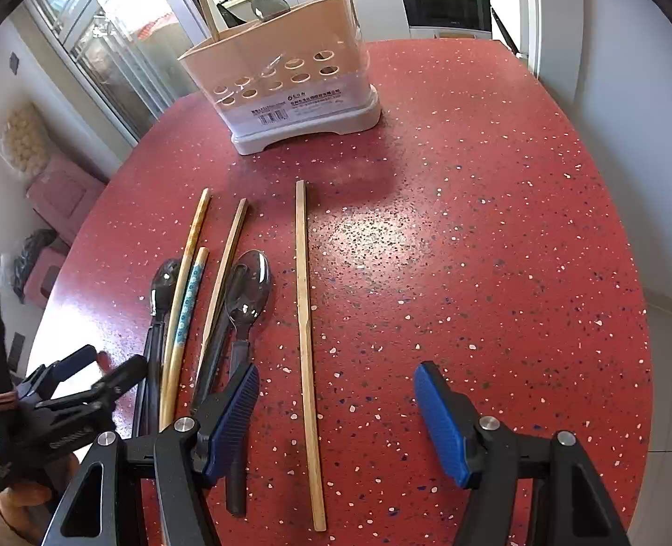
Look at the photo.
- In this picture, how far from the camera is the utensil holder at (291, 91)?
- 210 mm
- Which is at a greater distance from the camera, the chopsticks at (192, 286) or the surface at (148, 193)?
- The surface at (148, 193)
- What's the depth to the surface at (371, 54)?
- 367 mm
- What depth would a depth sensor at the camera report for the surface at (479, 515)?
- 38 mm
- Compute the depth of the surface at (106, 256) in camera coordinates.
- 287 mm
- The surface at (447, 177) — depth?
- 191 mm
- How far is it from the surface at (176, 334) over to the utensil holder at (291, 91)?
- 216 mm
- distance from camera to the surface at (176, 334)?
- 182 mm
